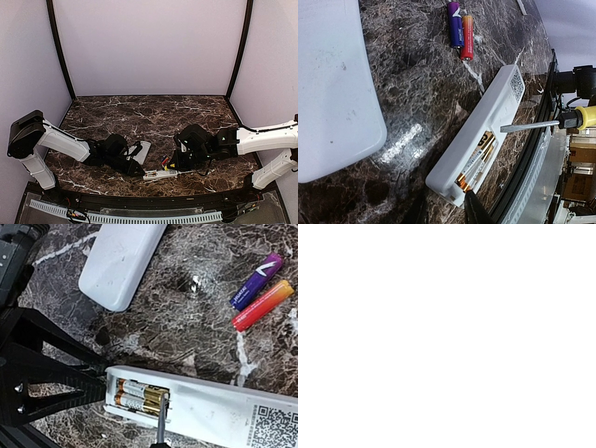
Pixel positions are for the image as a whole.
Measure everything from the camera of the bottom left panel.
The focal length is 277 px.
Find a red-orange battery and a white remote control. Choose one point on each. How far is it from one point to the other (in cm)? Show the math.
Red-orange battery: pixel (262, 304), depth ≈ 15.0 cm
White remote control: pixel (229, 414), depth ≈ 15.6 cm
Offset in the image plane ≈ 6.7 cm
Depth offset = 15.6 − 15.0 = 0.6 cm
Total distance = √(offset in the image plane² + depth offset²) = √(6.7² + 0.6²) = 6.7 cm
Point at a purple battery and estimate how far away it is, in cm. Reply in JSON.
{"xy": [255, 280], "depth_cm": 15.0}
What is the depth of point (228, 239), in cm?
16.4
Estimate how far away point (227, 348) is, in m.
0.175
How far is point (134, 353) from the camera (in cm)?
21.6
